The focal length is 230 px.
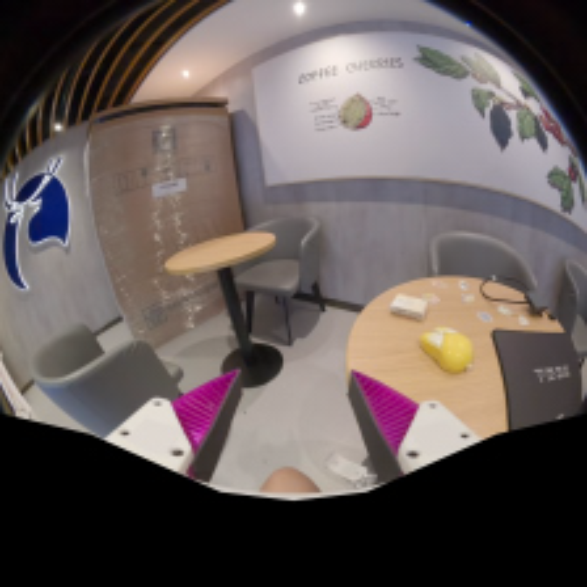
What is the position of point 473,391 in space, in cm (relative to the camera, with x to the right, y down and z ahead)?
(23.1, 12.8, 20.3)

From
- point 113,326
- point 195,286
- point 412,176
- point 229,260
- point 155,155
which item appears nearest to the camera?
point 229,260

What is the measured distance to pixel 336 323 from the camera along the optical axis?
173.3 cm

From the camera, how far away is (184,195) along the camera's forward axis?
4.842 feet

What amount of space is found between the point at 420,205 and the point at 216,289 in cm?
174.8

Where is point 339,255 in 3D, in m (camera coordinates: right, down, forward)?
(0.338, -0.277, 1.676)

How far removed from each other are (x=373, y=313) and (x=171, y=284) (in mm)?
1647

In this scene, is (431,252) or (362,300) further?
(362,300)

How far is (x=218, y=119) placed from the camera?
1.425m

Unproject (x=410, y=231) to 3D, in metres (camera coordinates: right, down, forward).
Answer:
(0.734, -0.384, 1.283)

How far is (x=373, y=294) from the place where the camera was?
1.653 m

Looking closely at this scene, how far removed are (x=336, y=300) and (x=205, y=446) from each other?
1.848 meters

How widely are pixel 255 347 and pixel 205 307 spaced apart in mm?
694

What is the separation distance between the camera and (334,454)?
0.825 metres

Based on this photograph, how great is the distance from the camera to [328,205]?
5.012ft

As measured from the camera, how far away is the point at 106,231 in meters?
1.083

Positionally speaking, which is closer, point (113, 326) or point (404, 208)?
point (404, 208)

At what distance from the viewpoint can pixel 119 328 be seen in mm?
2179

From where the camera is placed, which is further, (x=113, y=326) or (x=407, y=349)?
(x=113, y=326)

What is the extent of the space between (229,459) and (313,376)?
0.692 m

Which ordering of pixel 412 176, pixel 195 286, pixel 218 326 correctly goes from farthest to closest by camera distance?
pixel 218 326 → pixel 195 286 → pixel 412 176

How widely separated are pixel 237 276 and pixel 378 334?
4.973 feet

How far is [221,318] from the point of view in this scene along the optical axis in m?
2.062
